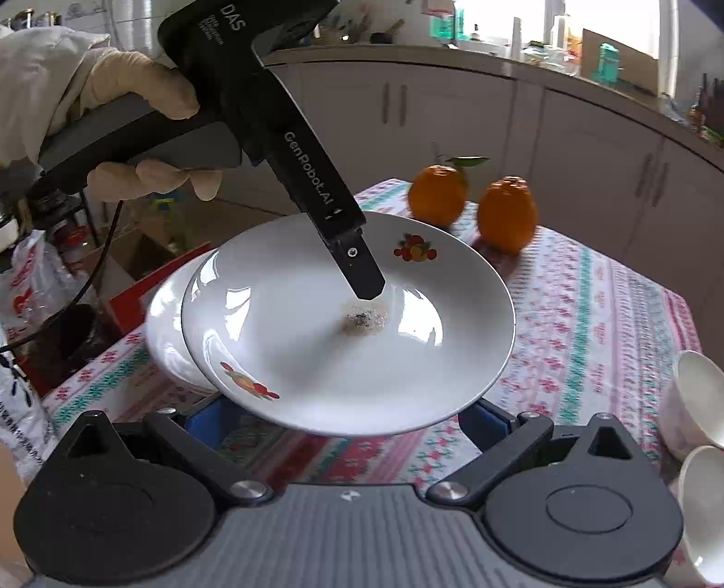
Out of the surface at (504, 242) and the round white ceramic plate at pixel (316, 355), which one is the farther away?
surface at (504, 242)

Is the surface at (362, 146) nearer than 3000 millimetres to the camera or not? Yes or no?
yes

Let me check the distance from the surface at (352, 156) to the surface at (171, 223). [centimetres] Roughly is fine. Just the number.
71

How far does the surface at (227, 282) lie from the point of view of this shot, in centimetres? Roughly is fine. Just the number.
17

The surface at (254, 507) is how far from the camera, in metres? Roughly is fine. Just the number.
0.05

